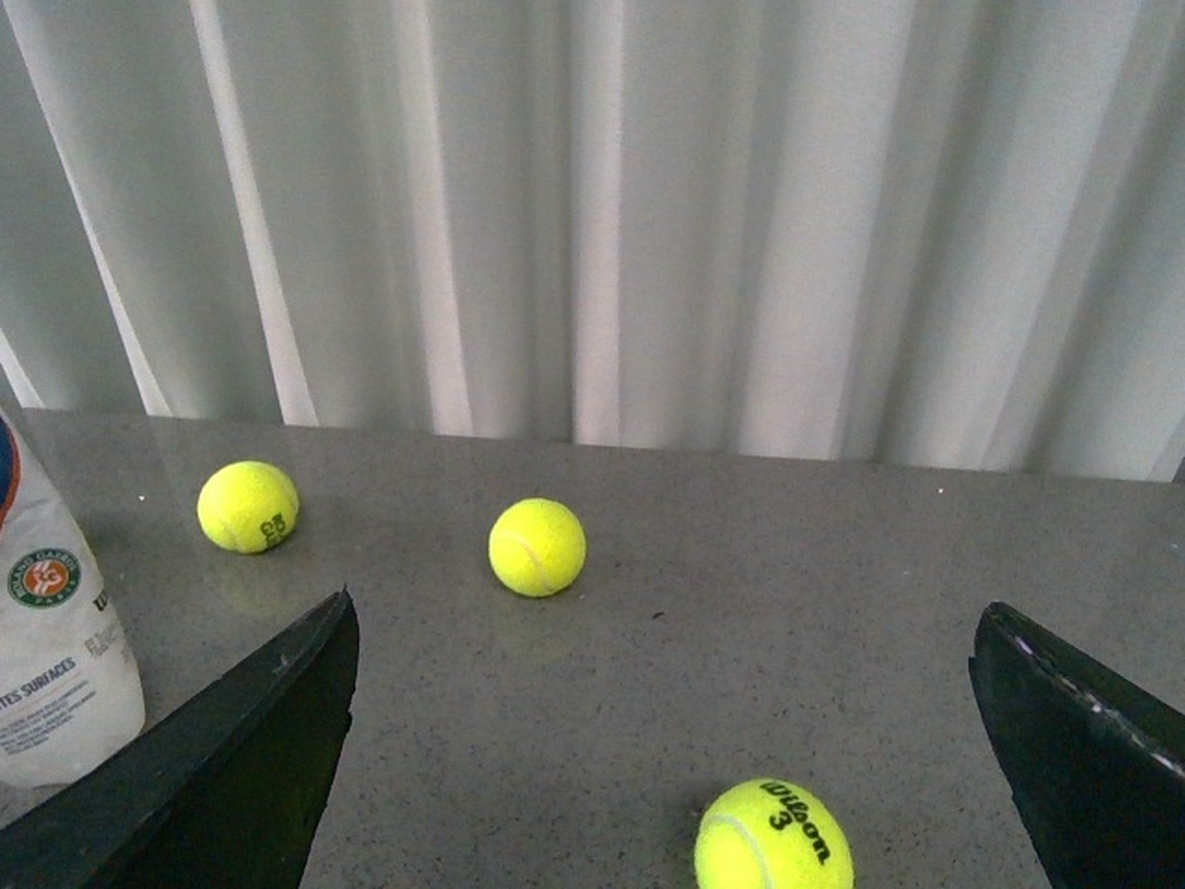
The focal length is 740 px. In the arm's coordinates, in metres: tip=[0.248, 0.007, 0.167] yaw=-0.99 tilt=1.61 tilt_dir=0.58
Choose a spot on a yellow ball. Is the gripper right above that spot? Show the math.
Yellow ball: at (767, 834)
Spot straight below the gripper: below the picture
Gap right in the picture ~ 0.059 m
Gap up in the picture ~ 0.117 m
Picture right, in the arm's axes = (cos(yaw), sin(yaw)) = (cos(-0.99), sin(-0.99)) = (0.549, -0.836)
Picture up, in the arm's axes = (-sin(yaw), cos(yaw)) = (0.836, 0.549)
Move = gap right * picture right + gap up * picture up = 0.059 * (0.549, -0.836) + 0.117 * (0.836, 0.549) = (0.130, 0.015) m
New position = tip + move = (0.248, 0.007) + (0.130, 0.015) = (0.378, 0.022) m
Length of the move = sqrt(0.130**2 + 0.015**2) = 0.131 m
Lined up (within 0.02 m)? 0.131 >= 0.02, so no
